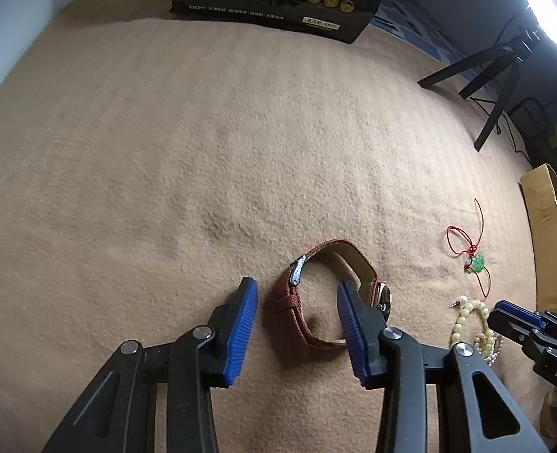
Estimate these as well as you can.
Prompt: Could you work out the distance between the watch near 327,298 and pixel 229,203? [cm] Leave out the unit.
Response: 7.7

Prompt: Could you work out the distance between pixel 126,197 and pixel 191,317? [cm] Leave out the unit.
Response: 7.7

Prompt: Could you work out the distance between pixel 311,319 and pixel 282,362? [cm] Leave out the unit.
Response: 2.9

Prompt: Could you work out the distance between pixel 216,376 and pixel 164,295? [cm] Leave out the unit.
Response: 6.5

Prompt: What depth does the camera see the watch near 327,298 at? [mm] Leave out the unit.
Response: 134

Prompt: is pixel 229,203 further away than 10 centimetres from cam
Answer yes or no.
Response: yes

